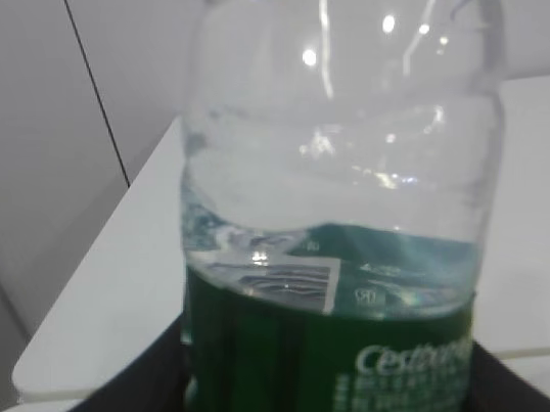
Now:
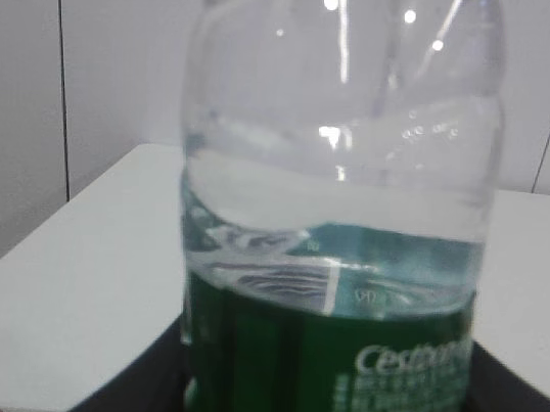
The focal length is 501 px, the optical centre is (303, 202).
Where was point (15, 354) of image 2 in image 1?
[117, 334]
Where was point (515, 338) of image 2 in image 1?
out of view
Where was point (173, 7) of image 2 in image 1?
out of view
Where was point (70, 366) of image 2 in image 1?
hidden
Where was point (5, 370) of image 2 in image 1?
[112, 350]
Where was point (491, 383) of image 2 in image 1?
on the gripper
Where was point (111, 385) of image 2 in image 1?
on the gripper
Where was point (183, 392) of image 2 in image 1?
on the gripper
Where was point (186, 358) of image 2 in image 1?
on the gripper
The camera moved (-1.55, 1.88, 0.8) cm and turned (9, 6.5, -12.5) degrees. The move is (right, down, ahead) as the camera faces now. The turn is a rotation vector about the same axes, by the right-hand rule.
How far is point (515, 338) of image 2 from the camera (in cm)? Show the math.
Match in image 1: out of view, so can't triangulate
Depth ≈ 43.9 cm
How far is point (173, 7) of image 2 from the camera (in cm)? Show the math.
Match in image 1: out of view, so can't triangulate
Depth ≈ 75.0 cm
